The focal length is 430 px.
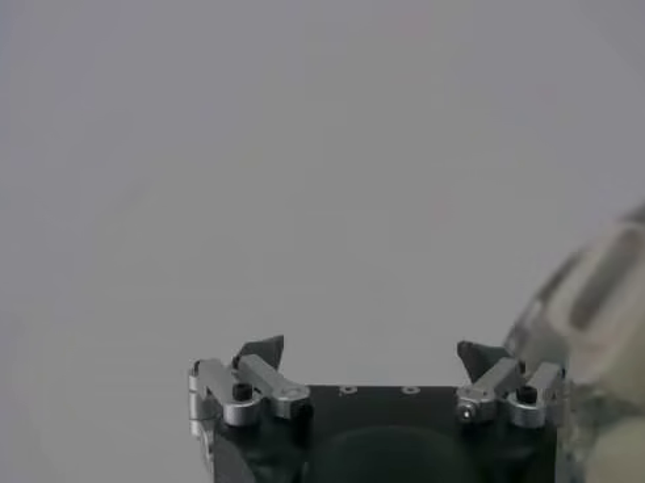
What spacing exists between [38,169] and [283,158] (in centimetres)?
28.1

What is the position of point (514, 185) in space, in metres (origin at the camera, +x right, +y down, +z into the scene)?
(0.256, -0.074, 0.560)

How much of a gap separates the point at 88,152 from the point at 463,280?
1.576 ft

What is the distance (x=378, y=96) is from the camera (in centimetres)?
54.6

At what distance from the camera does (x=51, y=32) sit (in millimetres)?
524

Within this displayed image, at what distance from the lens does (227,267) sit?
52.2 centimetres

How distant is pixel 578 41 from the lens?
577 mm

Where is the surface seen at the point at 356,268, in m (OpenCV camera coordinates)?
(0.043, 0.033, 0.535)

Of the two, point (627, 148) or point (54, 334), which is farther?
point (627, 148)

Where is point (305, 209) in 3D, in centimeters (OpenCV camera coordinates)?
(-2.0, -3.9, 53.2)

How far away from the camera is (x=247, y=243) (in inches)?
20.67

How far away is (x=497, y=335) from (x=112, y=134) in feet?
1.759

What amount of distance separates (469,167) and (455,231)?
87 mm

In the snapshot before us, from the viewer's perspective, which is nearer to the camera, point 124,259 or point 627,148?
point 124,259

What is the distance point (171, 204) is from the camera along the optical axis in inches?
20.54

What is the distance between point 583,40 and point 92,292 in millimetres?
718

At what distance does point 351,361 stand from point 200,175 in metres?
0.290

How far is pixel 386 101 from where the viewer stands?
54.7 centimetres

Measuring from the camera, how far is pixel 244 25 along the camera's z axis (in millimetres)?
540

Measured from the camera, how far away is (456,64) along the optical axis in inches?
21.94
